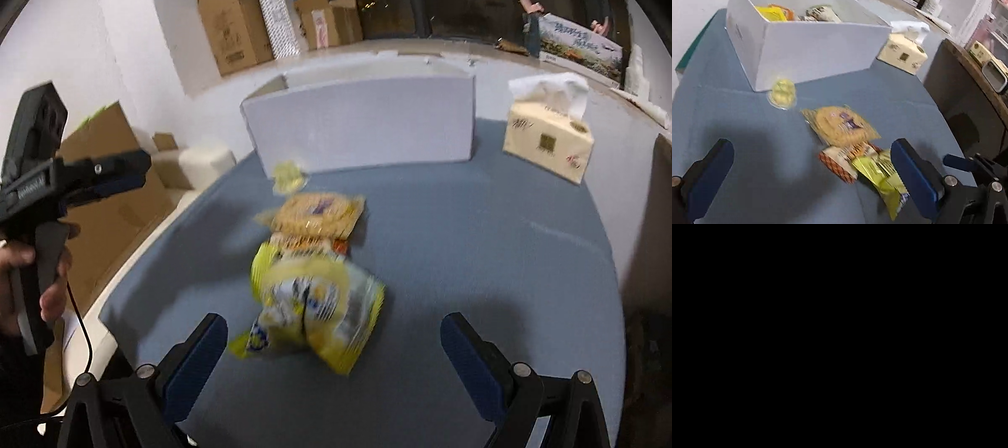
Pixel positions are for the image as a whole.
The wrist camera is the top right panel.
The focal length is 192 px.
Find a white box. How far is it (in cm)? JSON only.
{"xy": [817, 50], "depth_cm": 28.9}
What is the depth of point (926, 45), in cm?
68.0
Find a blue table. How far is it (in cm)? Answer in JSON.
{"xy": [755, 180], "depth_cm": 18.8}
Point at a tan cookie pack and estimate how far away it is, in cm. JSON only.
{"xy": [842, 126], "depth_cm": 25.5}
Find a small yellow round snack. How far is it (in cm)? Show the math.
Pixel: (783, 94)
Opposite edges: (782, 79), (782, 108)
Size in pixels = 108 - 79 = 29 px
Actual size ≈ 4.3 cm
Depth = focal length × actual size / size in pixels = 192 × 4.3 / 29 = 28.5 cm
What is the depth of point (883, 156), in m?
0.214
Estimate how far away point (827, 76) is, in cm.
36.3
